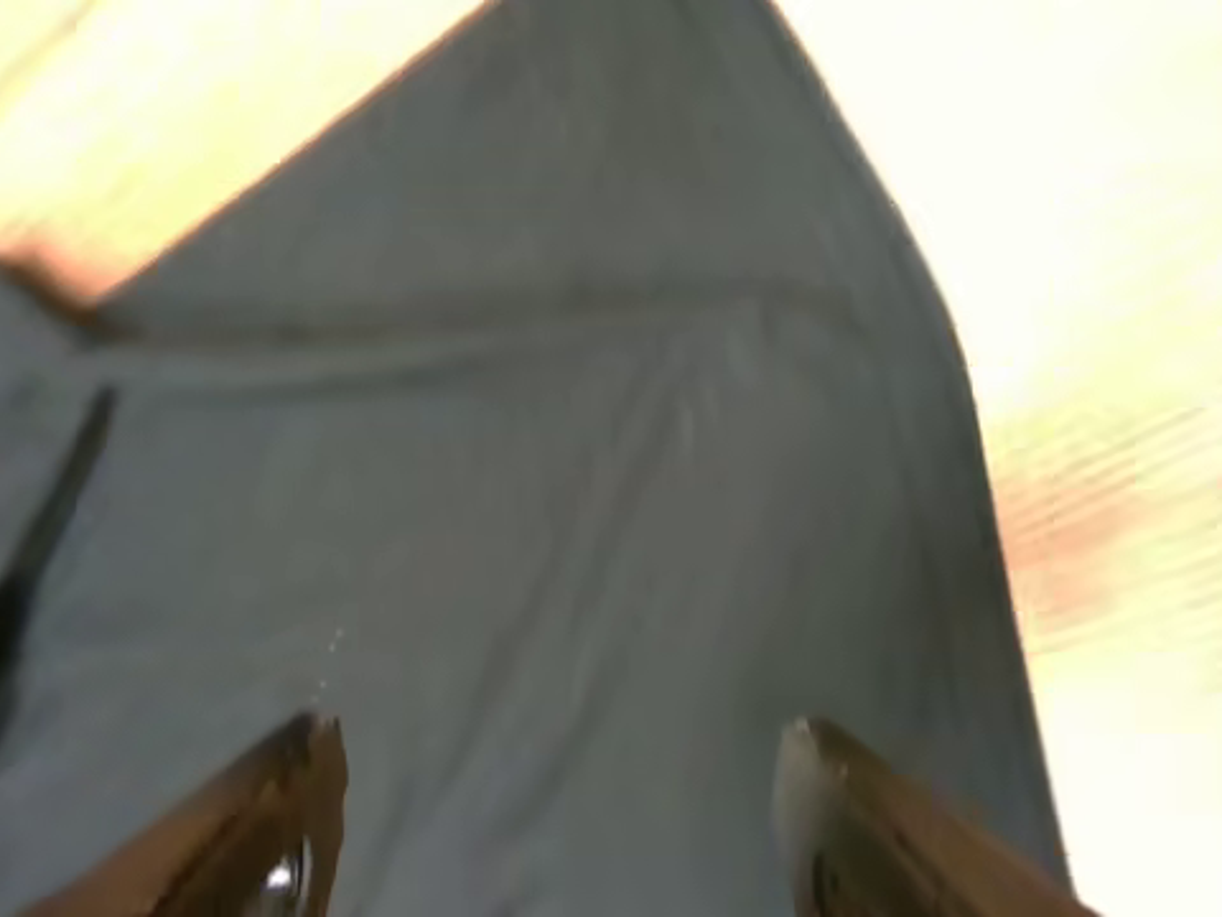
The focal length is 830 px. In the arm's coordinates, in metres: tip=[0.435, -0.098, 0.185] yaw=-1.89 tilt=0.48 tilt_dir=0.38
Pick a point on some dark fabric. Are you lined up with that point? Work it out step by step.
Dark fabric: pixel (510, 424)
Where the gripper would land: (740, 523)
Gap right in the image ≈ -0.083 m
Gap up in the image ≈ 0.032 m
Image right, in the arm's axes = (cos(yaw), sin(yaw)) = (cos(-1.89), sin(-1.89)) = (-0.314, -0.949)
Image up, in the arm's axes = (-sin(yaw), cos(yaw)) = (0.949, -0.314)
Move = gap right × image right + gap up × image up = -0.083 × (-0.314, -0.949) + 0.032 × (0.949, -0.314) = (0.056, 0.069) m
New position = tip + move = (0.435, -0.098) + (0.056, 0.069) = (0.491, -0.029) m
Length of the move = √(0.056² + 0.069²) = 0.089 m
Lined up (within 0.02 m)? 0.089 ≥ 0.02, so no
